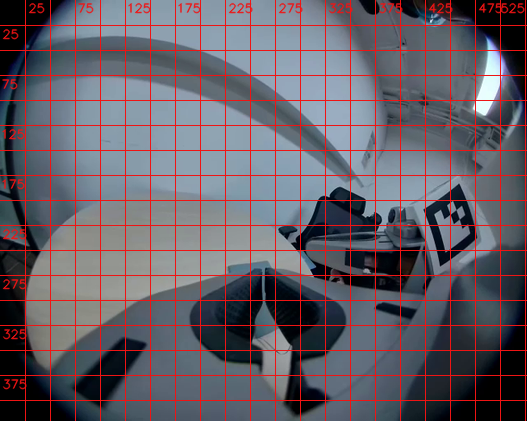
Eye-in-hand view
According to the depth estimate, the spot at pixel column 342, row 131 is 983 millimeters from the camera.
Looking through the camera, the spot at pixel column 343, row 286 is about 61 millimeters away.
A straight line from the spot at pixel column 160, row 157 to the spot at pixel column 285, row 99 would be 796 millimeters long.
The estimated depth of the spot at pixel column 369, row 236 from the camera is 141 millimeters.
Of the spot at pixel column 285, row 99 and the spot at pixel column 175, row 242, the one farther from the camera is the spot at pixel column 285, row 99.
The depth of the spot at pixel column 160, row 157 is 541 millimeters.
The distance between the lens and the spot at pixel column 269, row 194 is 1091 millimeters.
